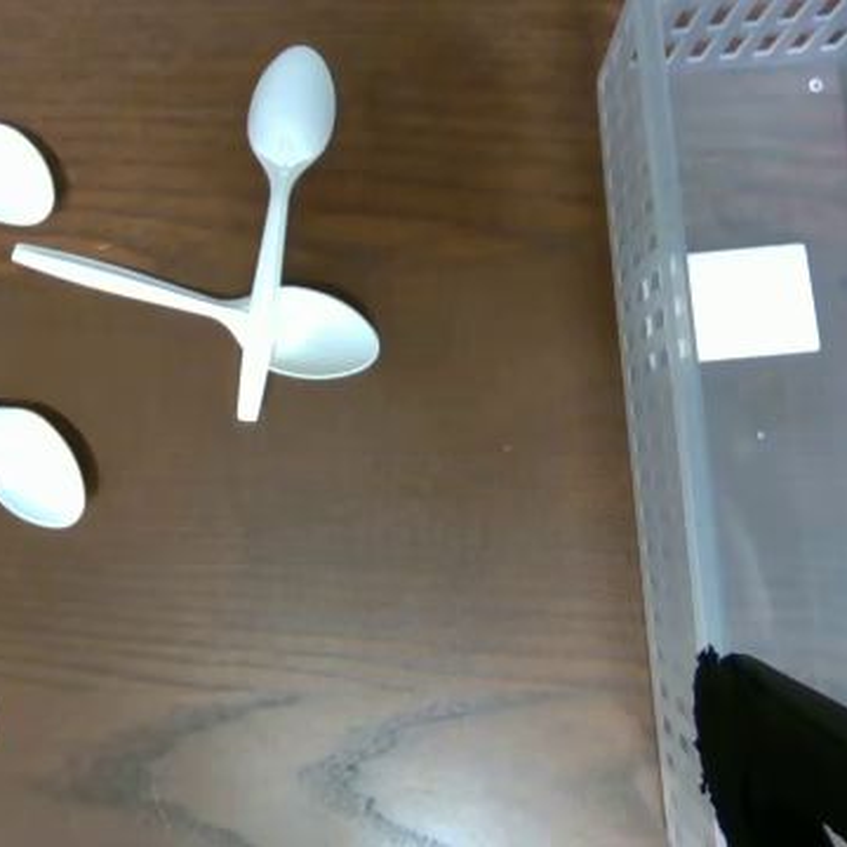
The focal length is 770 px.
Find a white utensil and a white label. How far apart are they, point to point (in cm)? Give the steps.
White utensil: pixel (24, 457), depth ~ 31.9 cm
White label: pixel (751, 283), depth ~ 31.3 cm
Gap in the image plane ~ 31.0 cm
Depth gap = 31.9 - 31.3 = 0.6 cm
Total distance = sqrt(gap in the image plane**2 + depth gap**2) = sqrt(31.0**2 + 0.6**2) = 31.0 cm
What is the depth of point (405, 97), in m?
0.331
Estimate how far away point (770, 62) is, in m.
0.317
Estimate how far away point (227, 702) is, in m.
0.315
